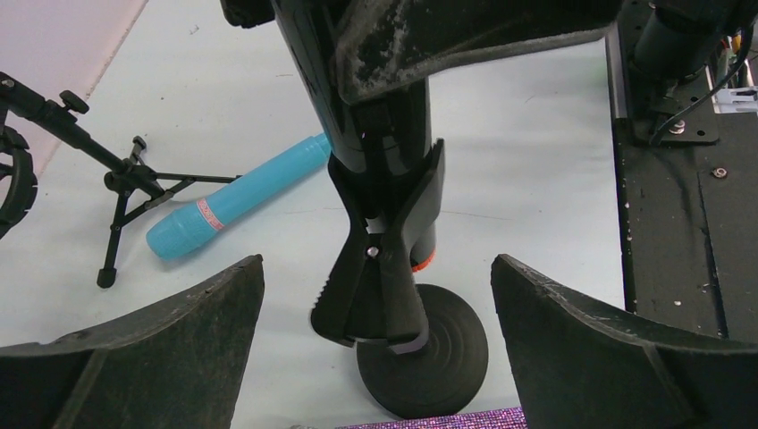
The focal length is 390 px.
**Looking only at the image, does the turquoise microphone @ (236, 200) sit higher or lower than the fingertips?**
Higher

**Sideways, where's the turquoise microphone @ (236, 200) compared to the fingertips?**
Left: 0.149m

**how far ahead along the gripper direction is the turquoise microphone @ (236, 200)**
0.187m

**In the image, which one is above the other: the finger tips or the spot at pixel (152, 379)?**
The finger tips

